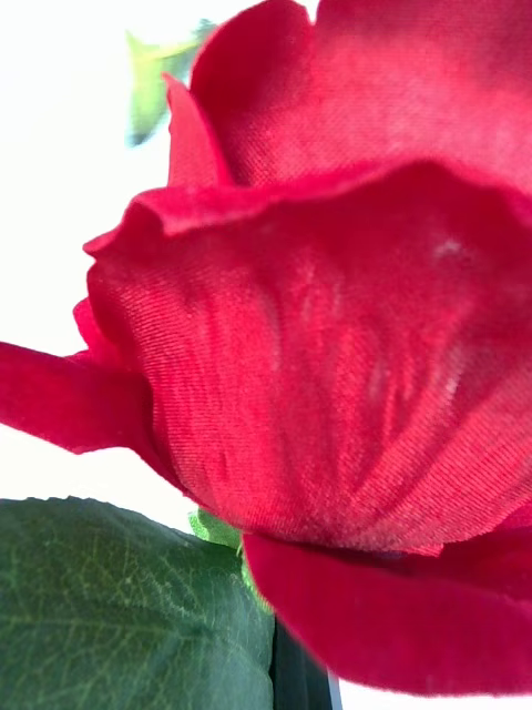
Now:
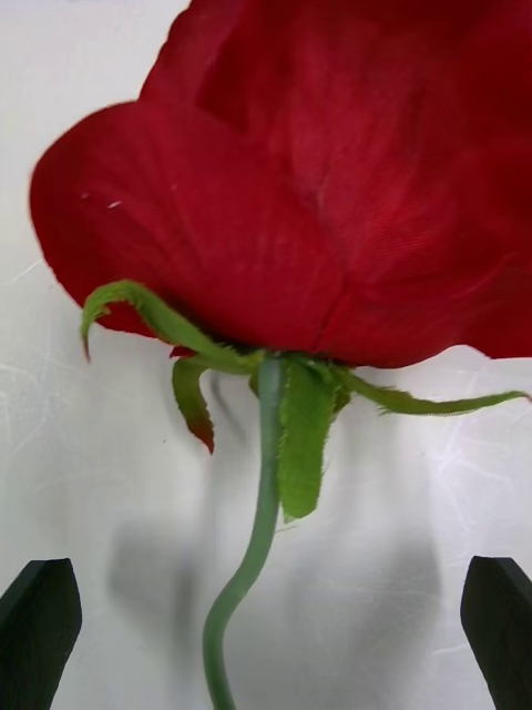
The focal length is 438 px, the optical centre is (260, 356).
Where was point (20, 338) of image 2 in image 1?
out of view
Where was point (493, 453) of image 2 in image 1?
out of view
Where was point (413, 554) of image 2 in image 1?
out of view
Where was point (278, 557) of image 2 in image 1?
out of view
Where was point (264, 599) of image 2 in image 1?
out of view
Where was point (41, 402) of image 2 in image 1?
out of view
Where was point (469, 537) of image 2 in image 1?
out of view
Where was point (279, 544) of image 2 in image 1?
out of view
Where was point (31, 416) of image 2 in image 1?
out of view
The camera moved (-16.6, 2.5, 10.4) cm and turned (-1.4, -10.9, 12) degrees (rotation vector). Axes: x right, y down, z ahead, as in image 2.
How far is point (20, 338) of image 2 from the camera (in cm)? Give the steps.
Same point in image 1: out of view, so can't triangulate
Depth: about 11.6 cm
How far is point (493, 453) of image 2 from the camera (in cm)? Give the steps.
Same point in image 1: out of view, so can't triangulate
Depth: about 11.6 cm
